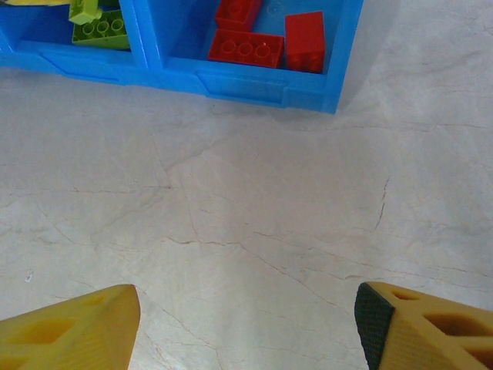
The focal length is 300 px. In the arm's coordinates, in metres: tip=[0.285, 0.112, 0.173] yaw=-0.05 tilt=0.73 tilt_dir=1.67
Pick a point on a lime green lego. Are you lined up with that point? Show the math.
Lime green lego: at (105, 32)
Where the gripper would land if lowered straight down: (273, 279)
Offset right in the image ≈ -0.159 m
Offset up in the image ≈ 0.240 m
Image right, in the arm's axes = (cos(yaw), sin(yaw)) = (cos(-0.05), sin(-0.05)) = (0.999, -0.050)
Image up, in the arm's axes = (-sin(yaw), cos(yaw)) = (0.050, 0.999)
Move = offset right × image right + offset up × image up = -0.159 × (0.999, -0.050) + 0.240 × (0.050, 0.999) = (-0.147, 0.248) m
New position = tip + move = (0.285, 0.112) + (-0.147, 0.248) = (0.138, 0.360) m
Distance to move = √((-0.147)² + 0.248²) = 0.288 m
Lined up (within 0.02 m)? 0.288 ≥ 0.02, so no
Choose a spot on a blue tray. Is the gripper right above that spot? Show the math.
Blue tray: at (170, 32)
Where the gripper would land if lowered straight down: (273, 279)
Offset right in the image ≈ -0.072 m
Offset up in the image ≈ 0.192 m
Image right, in the arm's axes = (cos(yaw), sin(yaw)) = (cos(-0.05), sin(-0.05)) = (0.999, -0.050)
Image up, in the arm's axes = (-sin(yaw), cos(yaw)) = (0.050, 0.999)
Move = offset right × image right + offset up × image up = -0.072 × (0.999, -0.050) + 0.192 × (0.050, 0.999) = (-0.062, 0.195) m
New position = tip + move = (0.285, 0.112) + (-0.062, 0.195) = (0.223, 0.307) m
Distance to move = √((-0.062)² + 0.195²) = 0.205 m
Lined up (within 0.02 m)? 0.205 ≥ 0.02, so no
